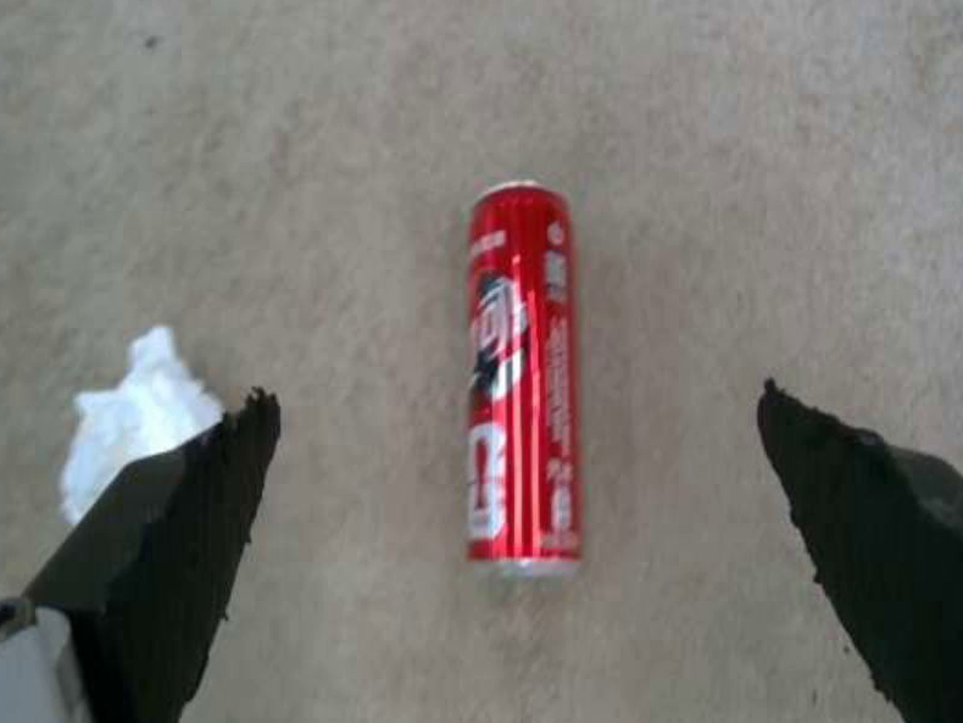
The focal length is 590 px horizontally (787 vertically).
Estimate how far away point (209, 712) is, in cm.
32.4
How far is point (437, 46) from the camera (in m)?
0.352
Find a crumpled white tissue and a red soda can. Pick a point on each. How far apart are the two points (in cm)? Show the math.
Crumpled white tissue: at (139, 409), depth ≈ 33.4 cm
Red soda can: at (519, 373), depth ≈ 28.6 cm
Offset across the image ≈ 21.3 cm
Depth offset = 33.4 - 28.6 = 4.8 cm
Total distance = sqrt(offset across the image^2 + depth offset^2) = sqrt(21.3^2 + 4.8^2) = 21.8 cm
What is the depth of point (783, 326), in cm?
30.3
